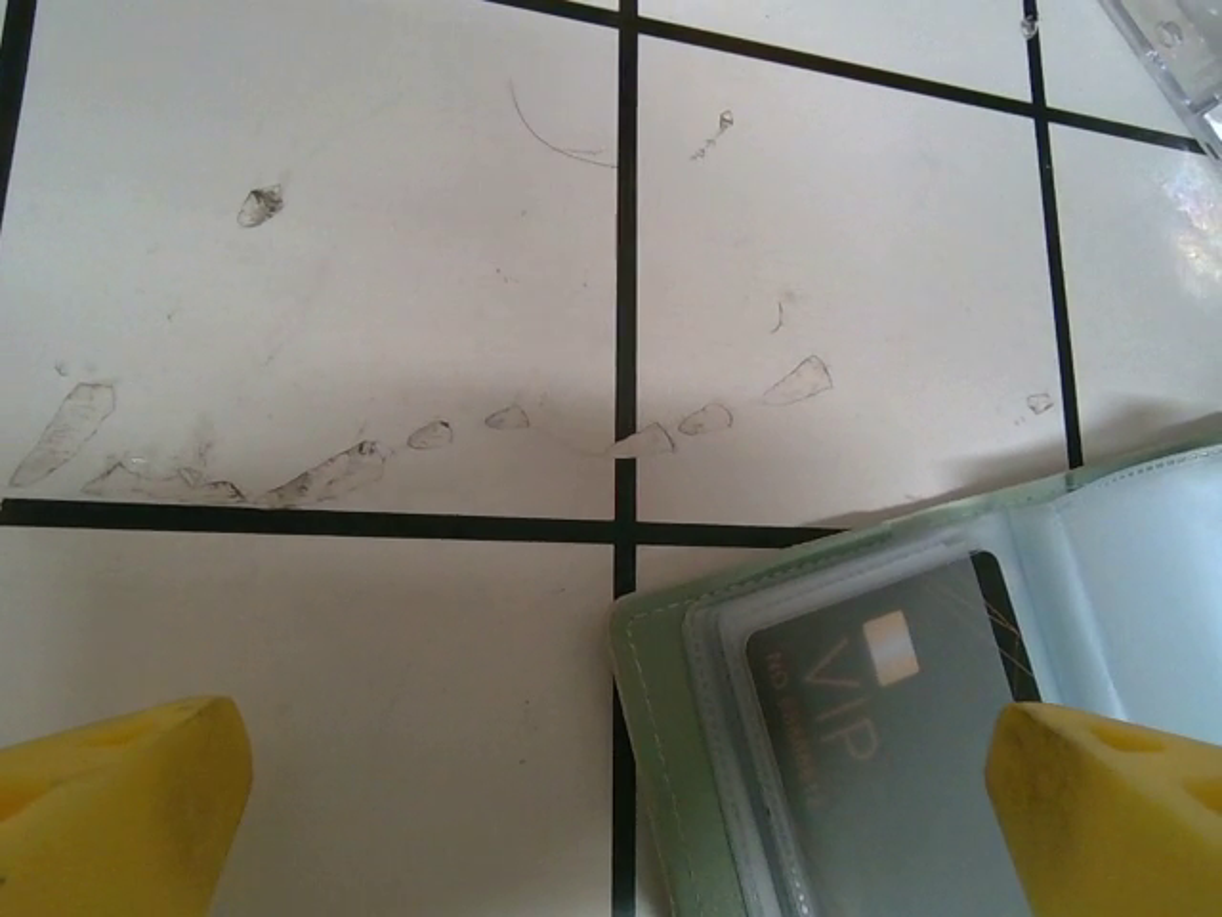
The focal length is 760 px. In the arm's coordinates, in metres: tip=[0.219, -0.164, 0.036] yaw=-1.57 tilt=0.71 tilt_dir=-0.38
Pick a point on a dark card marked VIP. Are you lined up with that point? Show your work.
Dark card marked VIP: at (888, 734)
Spot straight below the gripper: (561, 708)
Offset right in the image ~ 0.054 m
Offset up in the image ~ -0.006 m
Image right, in the arm's axes = (cos(yaw), sin(yaw)) = (cos(-1.57), sin(-1.57)) = (0.001, -1.000)
Image up, in the arm's axes = (-sin(yaw), cos(yaw)) = (1.000, 0.001)
Move = offset right * image right + offset up * image up = 0.054 * (0.001, -1.000) + (-0.006) * (1.000, 0.001) = (-0.006, -0.054) m
Target = tip + move = (0.219, -0.164) + (-0.006, -0.054) = (0.213, -0.218) m
Length of the move = sqrt((-0.006)**2 + (-0.054)**2) = 0.054 m
Lined up (within 0.02 m)? 0.054 >= 0.02, so no
